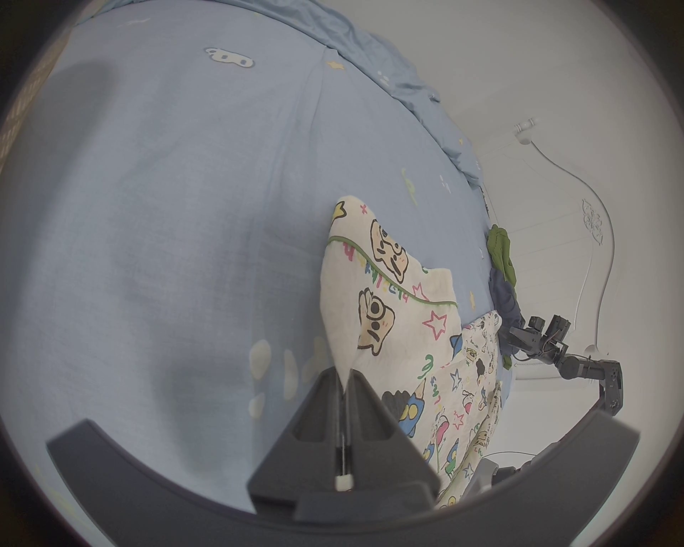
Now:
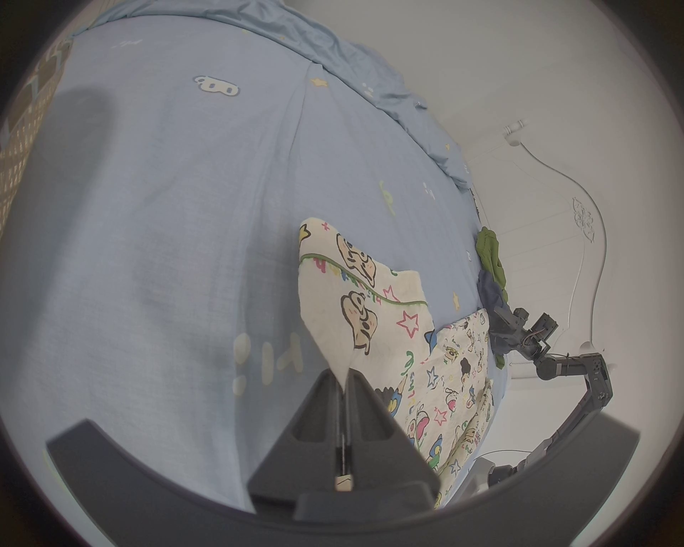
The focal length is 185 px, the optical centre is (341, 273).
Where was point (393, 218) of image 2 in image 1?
[417, 209]
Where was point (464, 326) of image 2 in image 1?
[481, 326]
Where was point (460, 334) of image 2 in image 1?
[477, 335]
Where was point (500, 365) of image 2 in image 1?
[507, 366]
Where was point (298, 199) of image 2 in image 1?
[323, 178]
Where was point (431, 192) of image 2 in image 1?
[448, 186]
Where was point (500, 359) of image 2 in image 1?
[507, 360]
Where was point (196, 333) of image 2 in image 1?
[197, 340]
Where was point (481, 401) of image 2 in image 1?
[492, 403]
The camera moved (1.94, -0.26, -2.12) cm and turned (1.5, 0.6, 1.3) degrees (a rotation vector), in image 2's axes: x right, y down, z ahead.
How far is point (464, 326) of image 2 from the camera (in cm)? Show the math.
Match in image 1: (481, 326)
Lens distortion: too large to triangulate
Depth by eye ≈ 29.7 cm
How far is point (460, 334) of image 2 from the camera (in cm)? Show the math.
Match in image 1: (477, 335)
Lens distortion: too large to triangulate
Depth by eye ≈ 28.2 cm
